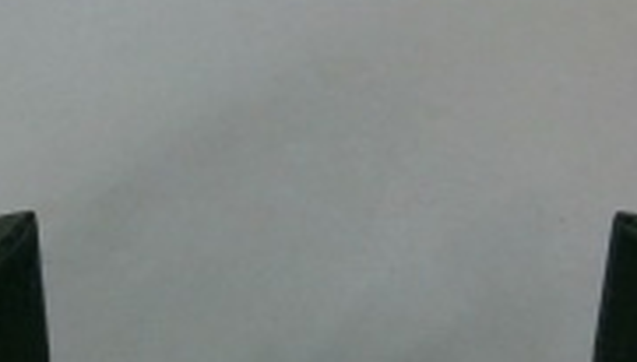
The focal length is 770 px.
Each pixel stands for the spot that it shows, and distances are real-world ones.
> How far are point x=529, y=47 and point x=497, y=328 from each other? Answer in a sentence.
I get 6.3 cm.
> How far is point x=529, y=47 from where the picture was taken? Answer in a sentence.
It's about 16.6 cm away.
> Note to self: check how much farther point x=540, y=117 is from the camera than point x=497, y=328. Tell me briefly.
Looks like 2.1 cm.
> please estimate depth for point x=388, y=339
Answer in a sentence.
It's 13.6 cm away.
